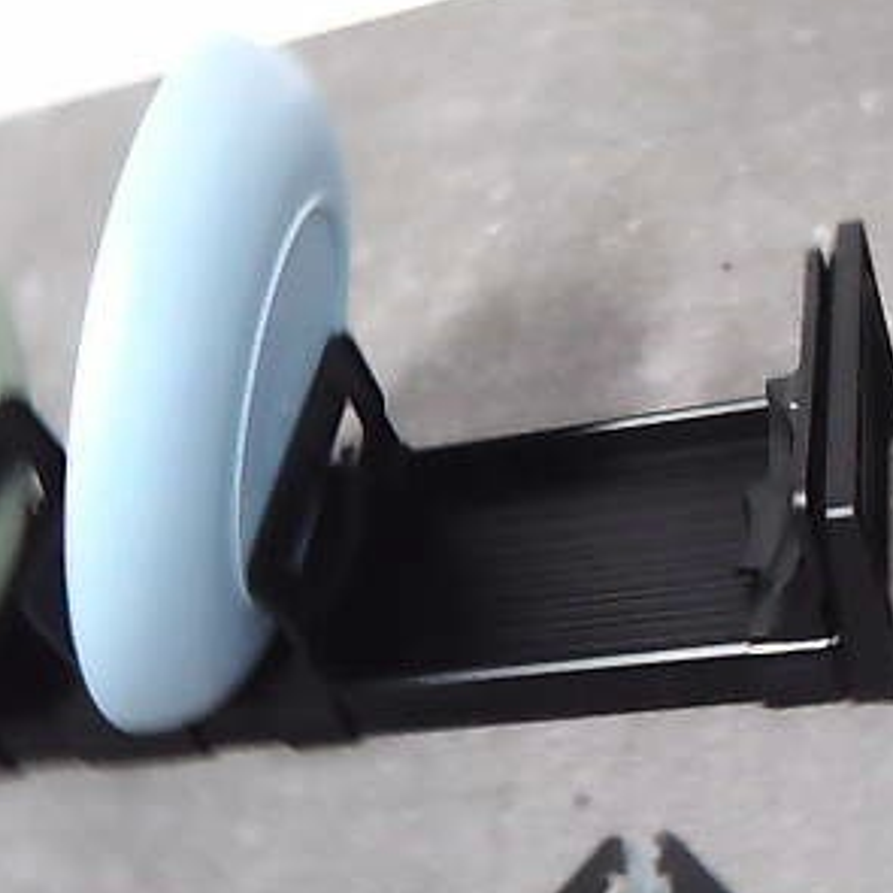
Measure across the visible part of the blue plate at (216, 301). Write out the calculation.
Actual size ~ 18.1 cm
Opposite edges: (117, 724), (276, 53)
Size in pixels = sqrt((276 - 117)**2 + (724 - 53)**2) = 690 px
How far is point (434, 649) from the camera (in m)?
0.443
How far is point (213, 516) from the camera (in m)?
0.340
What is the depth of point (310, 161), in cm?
36.6
